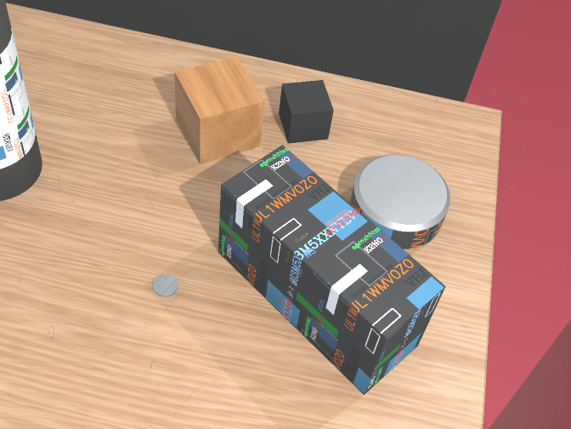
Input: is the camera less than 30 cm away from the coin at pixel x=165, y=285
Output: No
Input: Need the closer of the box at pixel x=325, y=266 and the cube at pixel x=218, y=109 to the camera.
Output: The box
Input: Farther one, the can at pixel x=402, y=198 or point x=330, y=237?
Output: The can at pixel x=402, y=198
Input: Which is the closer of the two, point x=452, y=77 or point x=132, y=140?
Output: Point x=132, y=140
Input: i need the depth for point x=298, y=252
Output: Approx. 58.1 cm
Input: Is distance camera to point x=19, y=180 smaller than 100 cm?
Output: Yes
